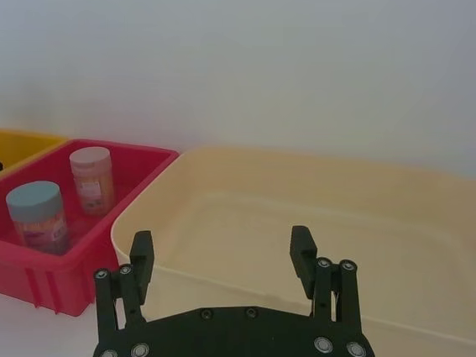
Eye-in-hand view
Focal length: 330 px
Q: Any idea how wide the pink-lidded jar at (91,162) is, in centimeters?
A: 4.3 centimeters
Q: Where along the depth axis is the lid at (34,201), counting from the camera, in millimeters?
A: 314 millimeters
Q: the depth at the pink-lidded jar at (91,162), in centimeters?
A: 39.8 centimeters
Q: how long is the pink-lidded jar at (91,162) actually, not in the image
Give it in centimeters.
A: 8.8 centimeters
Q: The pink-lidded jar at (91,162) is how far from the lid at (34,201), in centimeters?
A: 9.5 centimeters
